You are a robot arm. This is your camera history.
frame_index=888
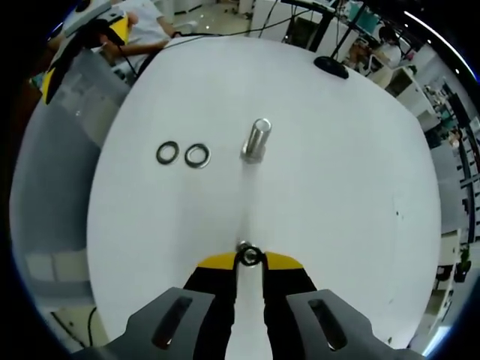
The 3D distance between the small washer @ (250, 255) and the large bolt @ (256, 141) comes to 11.4 cm.
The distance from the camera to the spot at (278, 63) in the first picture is 27.9 cm.
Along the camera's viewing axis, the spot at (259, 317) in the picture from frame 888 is 15.5 cm out.
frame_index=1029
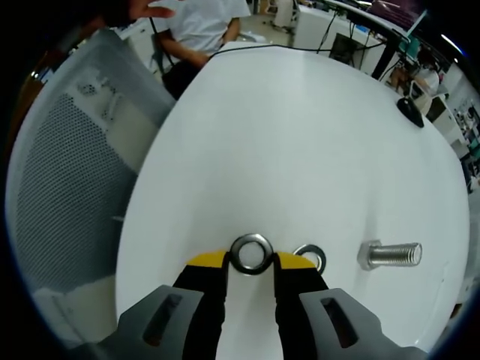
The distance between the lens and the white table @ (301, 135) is 16.0 cm.
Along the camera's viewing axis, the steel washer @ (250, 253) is 12.2 cm out.
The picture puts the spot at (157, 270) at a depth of 11.6 cm.
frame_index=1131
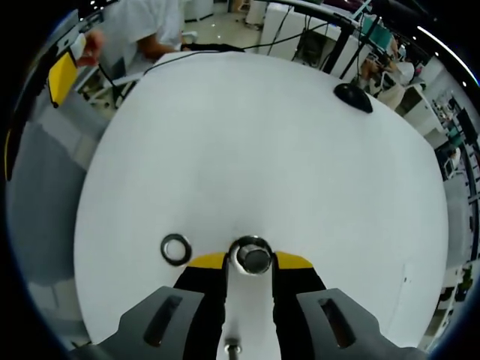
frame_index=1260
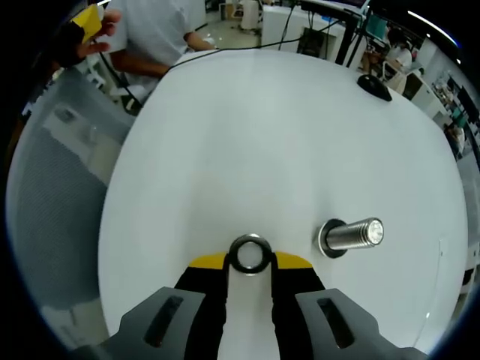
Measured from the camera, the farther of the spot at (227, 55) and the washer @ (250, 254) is the spot at (227, 55).
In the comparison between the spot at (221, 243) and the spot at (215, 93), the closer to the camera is the spot at (221, 243).
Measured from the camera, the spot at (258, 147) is 16.4 cm away.
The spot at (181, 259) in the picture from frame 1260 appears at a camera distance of 12.3 cm.
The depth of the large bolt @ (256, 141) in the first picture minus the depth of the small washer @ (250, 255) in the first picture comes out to 4.2 cm.
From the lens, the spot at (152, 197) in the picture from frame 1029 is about 14.0 cm away.
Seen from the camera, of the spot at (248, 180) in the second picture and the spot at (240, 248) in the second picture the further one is the spot at (248, 180) in the second picture.
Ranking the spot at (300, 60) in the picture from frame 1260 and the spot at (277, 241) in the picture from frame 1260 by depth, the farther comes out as the spot at (300, 60) in the picture from frame 1260.
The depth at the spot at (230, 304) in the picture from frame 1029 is 10.6 cm.
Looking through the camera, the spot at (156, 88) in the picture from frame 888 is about 22.9 cm away.
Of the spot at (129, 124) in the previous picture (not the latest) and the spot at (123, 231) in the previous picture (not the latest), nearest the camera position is the spot at (123, 231) in the previous picture (not the latest).
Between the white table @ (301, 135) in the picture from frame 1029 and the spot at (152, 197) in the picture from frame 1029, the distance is 16.8 cm.
